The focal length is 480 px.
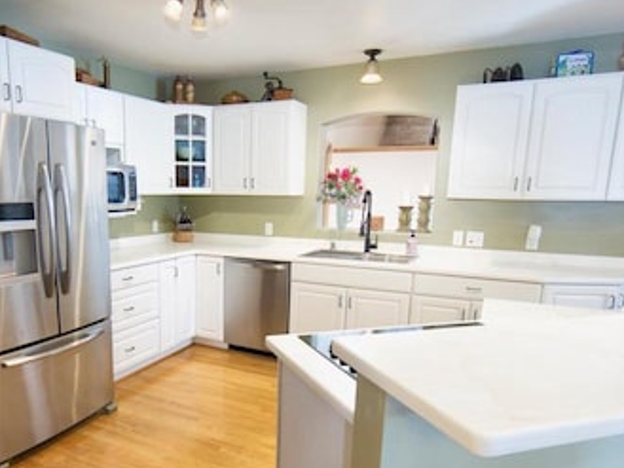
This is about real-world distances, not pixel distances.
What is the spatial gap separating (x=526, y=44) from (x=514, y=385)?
3.47 meters

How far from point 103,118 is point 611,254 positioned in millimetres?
3720

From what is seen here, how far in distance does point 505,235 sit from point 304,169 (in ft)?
5.63

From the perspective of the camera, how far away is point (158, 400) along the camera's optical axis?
9.93ft

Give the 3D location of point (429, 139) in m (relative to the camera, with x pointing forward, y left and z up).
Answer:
(4.23, -0.91, 0.74)

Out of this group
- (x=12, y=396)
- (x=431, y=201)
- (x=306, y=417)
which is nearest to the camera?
(x=306, y=417)

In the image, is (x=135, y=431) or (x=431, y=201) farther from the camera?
(x=431, y=201)

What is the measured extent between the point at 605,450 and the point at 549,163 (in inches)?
103

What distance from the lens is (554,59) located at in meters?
3.68

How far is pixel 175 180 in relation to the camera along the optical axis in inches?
166

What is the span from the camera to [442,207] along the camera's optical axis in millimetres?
4015

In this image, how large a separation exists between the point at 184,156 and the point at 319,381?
3417mm

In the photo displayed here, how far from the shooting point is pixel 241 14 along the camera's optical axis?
2.97m

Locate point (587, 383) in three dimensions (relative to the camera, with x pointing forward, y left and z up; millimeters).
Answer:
(886, -470, -269)

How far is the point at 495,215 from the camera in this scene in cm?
388

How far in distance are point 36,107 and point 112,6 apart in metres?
0.73

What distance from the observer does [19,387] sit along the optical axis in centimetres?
216

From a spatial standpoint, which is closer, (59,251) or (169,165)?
(59,251)

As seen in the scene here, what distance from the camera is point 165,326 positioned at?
3775 millimetres

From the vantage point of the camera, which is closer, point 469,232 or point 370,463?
point 370,463

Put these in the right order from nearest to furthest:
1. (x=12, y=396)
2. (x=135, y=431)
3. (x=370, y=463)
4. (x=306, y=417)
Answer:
(x=370, y=463) → (x=306, y=417) → (x=12, y=396) → (x=135, y=431)

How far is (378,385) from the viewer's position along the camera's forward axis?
88 cm

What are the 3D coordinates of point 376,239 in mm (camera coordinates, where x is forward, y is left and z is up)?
(4209, -509, -79)
